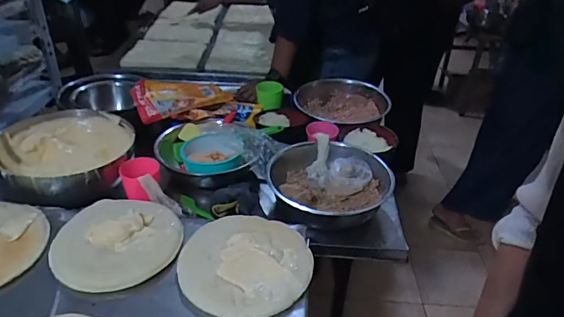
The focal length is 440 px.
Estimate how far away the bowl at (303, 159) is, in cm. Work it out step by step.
Opposite edges: (267, 183), (395, 183)
Physical size ≈ 27.7 cm
Apparent size = 395 - 267 = 128 px
Distance from the camera = focal length × physical size / apparent size = 440 × 27.7 / 128 = 95.2 cm
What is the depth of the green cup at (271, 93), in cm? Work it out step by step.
Opposite edges: (269, 80), (269, 110)
Physical size ≈ 8.0 cm
Apparent size = 110 - 80 = 30 px
Distance from the camera = focal length × physical size / apparent size = 440 × 8.0 / 30 = 117.3 cm
